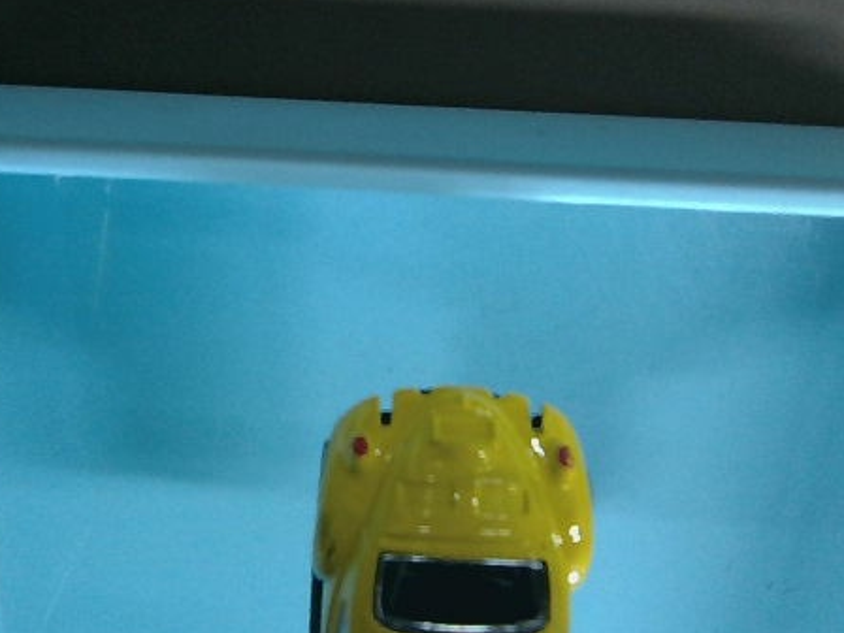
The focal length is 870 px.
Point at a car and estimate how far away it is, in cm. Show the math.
Pixel: (453, 535)
Edges: (313, 550), (592, 550)
Size in pixels = 592 - 313 = 279 px
Real size: about 4.6 cm
Distance = focal length * real size / size in pixels = 870 * 4.6 / 279 = 14.3 cm
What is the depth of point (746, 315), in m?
0.255
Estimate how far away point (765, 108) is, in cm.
23.9
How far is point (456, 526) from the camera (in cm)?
13.6
